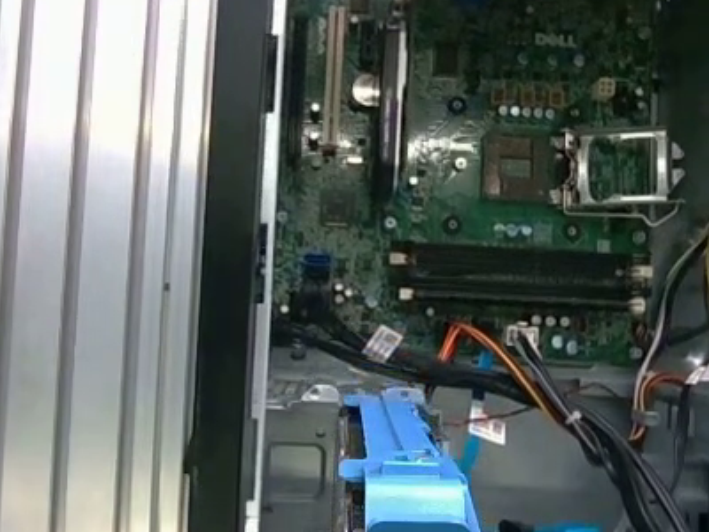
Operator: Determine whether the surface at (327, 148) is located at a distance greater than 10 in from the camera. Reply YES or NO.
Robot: YES.
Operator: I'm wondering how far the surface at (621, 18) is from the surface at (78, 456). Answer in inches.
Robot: 17.2
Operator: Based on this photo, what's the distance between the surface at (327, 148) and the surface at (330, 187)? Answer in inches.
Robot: 0.9
